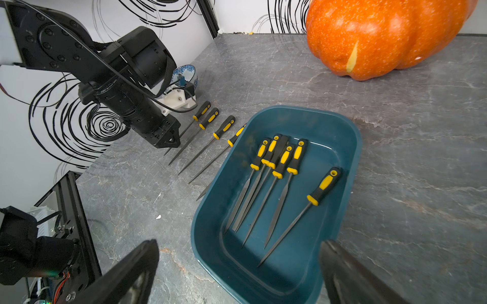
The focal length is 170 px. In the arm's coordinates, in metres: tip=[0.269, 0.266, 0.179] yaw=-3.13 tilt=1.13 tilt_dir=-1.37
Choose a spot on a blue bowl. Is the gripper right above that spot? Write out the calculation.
Blue bowl: at (286, 280)
Going straight down, the gripper lands at: (287, 269)
Offset right in the image ≈ -0.002 m
Offset up in the image ≈ -0.010 m
Image right, in the arm's axes = (cos(yaw), sin(yaw)) = (cos(-3.13), sin(-3.13)) = (-1.000, -0.012)
Image up, in the arm's axes = (-sin(yaw), cos(yaw)) = (0.012, -1.000)
Move = offset right × image right + offset up × image up = -0.002 × (-1.000, -0.012) + (-0.010) × (0.012, -1.000) = (0.002, 0.010) m
Goal = tip + move = (0.269, 0.266) + (0.002, 0.010) = (0.271, 0.276) m
Length of the move = √(0.002² + 0.010²) = 0.010 m
Lined up (within 0.02 m)? 0.010 < 0.02, so yes
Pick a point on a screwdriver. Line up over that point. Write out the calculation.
Screwdriver: at (332, 176)
Going straight down, the gripper lands at: (287, 269)
Offset right in the image ≈ 0.082 m
Offset up in the image ≈ 0.102 m
Image right, in the arm's axes = (cos(yaw), sin(yaw)) = (cos(-3.13), sin(-3.13)) = (-1.000, -0.012)
Image up, in the arm's axes = (-sin(yaw), cos(yaw)) = (0.012, -1.000)
Move = offset right × image right + offset up × image up = 0.082 × (-1.000, -0.012) + 0.102 × (0.012, -1.000) = (-0.081, -0.103) m
Goal = tip + move = (0.269, 0.266) + (-0.081, -0.103) = (0.188, 0.163) m
Length of the move = √((-0.081)² + (-0.103)²) = 0.131 m
Lined up before the move (within 0.02 m)? 0.131 ≥ 0.02, so no
